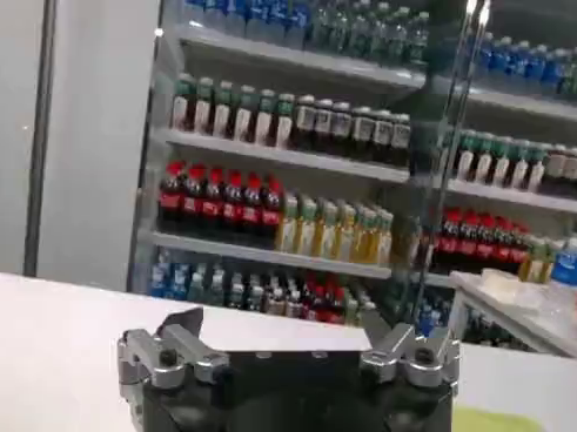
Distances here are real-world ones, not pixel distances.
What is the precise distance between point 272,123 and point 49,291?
3.200 ft

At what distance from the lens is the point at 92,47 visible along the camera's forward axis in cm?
177.0

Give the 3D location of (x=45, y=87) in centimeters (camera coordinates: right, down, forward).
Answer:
(-115.3, -60.9, 175.4)

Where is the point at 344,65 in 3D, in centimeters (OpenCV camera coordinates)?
(19.6, -53.2, 139.1)

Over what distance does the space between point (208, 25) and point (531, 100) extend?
1244mm

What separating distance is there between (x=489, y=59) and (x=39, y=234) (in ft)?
7.023

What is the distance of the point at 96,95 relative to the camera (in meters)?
1.796

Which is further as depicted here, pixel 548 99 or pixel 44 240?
pixel 44 240

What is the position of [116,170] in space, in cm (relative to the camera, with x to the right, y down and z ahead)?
(-84.1, -22.1, 184.3)

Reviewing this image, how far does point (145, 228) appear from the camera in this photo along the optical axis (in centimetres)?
128.8

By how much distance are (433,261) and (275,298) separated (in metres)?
0.618

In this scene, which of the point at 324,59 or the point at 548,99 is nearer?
the point at 324,59

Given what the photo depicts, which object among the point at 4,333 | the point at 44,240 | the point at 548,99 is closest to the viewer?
the point at 4,333

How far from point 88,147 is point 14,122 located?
14.53 inches

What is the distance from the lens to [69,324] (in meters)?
0.507

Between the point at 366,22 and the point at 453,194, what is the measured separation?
791mm

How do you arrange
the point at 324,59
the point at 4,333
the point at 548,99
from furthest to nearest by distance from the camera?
the point at 548,99 > the point at 324,59 > the point at 4,333

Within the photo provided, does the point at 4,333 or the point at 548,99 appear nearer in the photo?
the point at 4,333

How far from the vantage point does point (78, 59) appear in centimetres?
177.1

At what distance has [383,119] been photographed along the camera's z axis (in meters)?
1.459

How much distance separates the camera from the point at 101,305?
0.584m

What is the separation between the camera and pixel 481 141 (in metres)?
1.513

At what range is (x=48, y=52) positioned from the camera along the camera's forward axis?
1740mm
